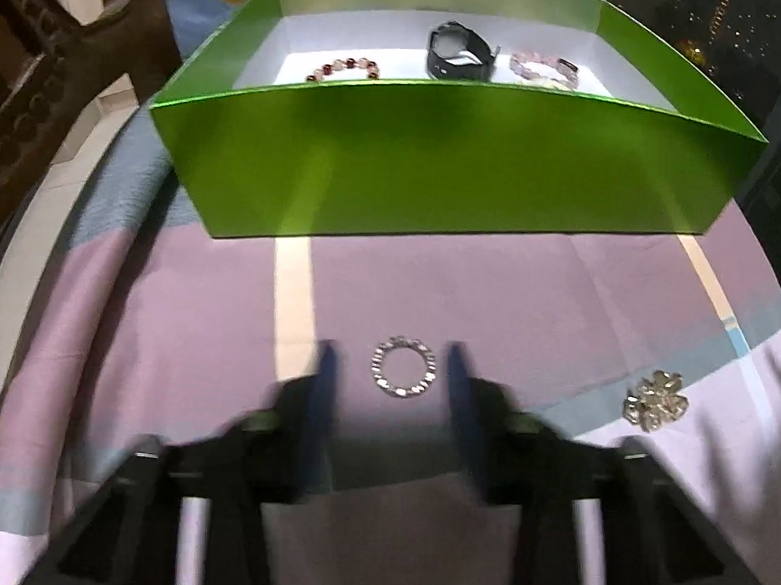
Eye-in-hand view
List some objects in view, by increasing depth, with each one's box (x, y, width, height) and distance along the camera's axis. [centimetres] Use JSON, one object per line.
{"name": "silver ring", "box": [371, 336, 65, 62], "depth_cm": 13.1}
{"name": "red beaded bracelet", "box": [305, 58, 74, 24], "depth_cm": 24.4}
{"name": "black watch", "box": [427, 21, 71, 60], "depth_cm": 25.1}
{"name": "pink beaded bracelet", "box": [509, 53, 70, 38], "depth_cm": 25.6}

